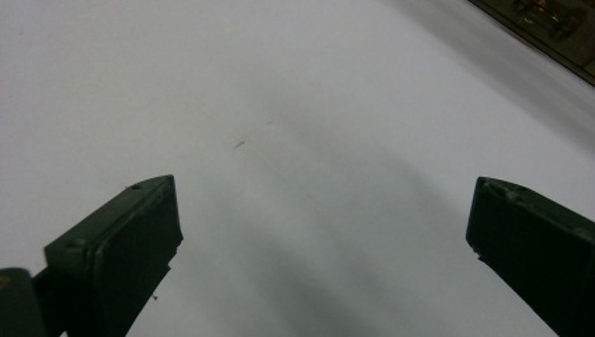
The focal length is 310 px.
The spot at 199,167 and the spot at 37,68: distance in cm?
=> Roughly 10.6 centimeters.
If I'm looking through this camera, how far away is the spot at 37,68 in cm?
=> Roughly 16.0 centimeters.
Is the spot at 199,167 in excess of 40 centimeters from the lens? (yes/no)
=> No.
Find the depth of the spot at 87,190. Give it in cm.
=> Roughly 14.1 centimeters.
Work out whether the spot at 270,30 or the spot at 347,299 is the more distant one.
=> The spot at 270,30.
